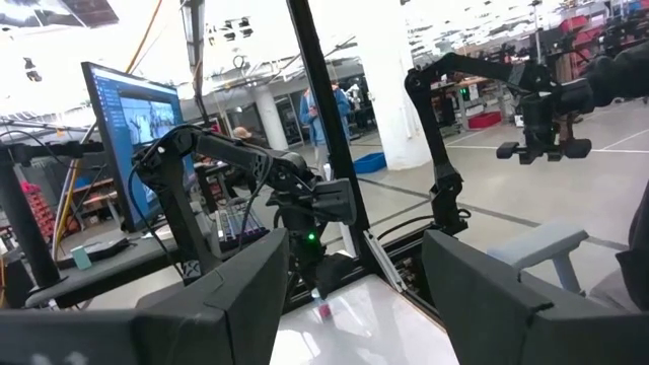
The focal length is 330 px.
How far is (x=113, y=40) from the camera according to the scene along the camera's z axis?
397.7cm

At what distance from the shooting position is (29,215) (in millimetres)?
826

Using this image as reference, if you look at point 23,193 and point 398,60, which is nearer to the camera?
point 23,193

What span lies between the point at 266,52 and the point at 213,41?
0.78 meters

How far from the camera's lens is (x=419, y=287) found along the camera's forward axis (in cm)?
78.6

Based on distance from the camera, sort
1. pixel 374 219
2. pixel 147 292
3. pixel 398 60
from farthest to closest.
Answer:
pixel 398 60 → pixel 374 219 → pixel 147 292

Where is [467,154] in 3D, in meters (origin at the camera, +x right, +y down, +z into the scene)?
(1.993, -0.439, 4.643)

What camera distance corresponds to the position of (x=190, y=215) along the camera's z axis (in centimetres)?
62.1

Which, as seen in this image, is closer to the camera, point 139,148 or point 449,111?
point 139,148

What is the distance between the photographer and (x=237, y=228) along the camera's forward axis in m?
1.06

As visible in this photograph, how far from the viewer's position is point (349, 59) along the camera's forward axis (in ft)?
16.42

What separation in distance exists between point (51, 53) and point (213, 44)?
194.6 cm

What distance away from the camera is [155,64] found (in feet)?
13.41

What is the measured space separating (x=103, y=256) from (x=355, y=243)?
75.0 cm

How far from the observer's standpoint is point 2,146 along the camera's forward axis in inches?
31.29

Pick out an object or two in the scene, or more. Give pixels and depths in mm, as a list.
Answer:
- pink bottle (323, 310): 642 mm

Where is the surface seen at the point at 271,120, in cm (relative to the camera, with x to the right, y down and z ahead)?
(-88.7, -103.6, 520.5)

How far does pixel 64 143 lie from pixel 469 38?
538.4 cm
